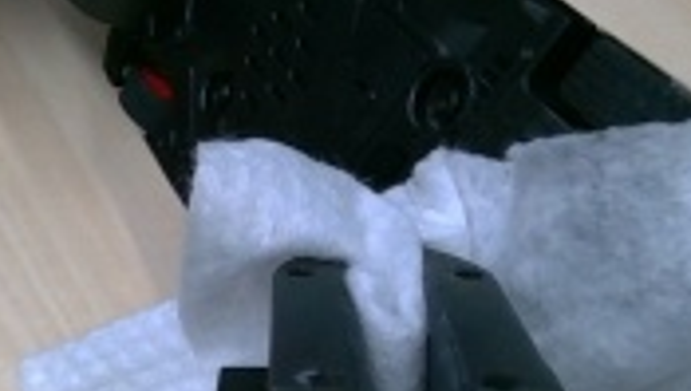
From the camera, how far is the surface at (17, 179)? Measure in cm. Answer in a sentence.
From the viewpoint of this photo, the surface at (17, 179) is 18.2 cm away.
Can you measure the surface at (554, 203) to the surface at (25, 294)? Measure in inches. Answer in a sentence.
The segment joining the surface at (554, 203) and the surface at (25, 294) has a length of 4.1 in.
